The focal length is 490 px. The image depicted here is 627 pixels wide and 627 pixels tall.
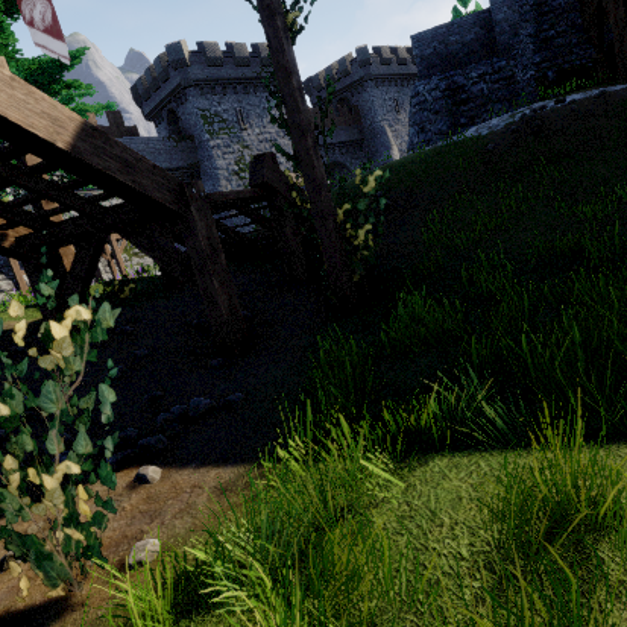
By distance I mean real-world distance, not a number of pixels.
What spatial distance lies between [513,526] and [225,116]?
44231 mm

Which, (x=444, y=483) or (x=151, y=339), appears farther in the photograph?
(x=151, y=339)

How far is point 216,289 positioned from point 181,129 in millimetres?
40792

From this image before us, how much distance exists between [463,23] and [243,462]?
20321 mm

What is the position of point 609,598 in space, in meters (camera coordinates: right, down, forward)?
(1.23, 1.18, 1.91)

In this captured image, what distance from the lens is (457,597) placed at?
2.19 meters

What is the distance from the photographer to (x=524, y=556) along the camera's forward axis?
89.3 inches

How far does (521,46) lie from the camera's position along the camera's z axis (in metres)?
17.3

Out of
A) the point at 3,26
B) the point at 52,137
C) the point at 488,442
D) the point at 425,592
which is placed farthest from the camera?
the point at 3,26

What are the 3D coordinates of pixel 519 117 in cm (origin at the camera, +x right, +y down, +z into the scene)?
(520, -493, 1134)

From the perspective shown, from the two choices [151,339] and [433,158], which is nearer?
[151,339]

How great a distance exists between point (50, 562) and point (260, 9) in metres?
7.23

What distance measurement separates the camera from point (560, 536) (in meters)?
2.30

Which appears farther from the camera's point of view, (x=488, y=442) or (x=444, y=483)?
(x=488, y=442)

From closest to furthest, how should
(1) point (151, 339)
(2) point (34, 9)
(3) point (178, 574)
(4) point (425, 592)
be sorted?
1. (4) point (425, 592)
2. (3) point (178, 574)
3. (1) point (151, 339)
4. (2) point (34, 9)

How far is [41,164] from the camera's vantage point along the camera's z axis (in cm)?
609

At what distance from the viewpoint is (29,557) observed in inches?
126

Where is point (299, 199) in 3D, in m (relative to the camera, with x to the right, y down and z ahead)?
(-0.18, -1.94, 8.19)

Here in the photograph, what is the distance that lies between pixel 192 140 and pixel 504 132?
1414 inches

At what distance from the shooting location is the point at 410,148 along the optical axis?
1958 cm

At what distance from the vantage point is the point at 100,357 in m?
8.10

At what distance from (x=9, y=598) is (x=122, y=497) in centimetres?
97

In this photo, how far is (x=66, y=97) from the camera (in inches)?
459
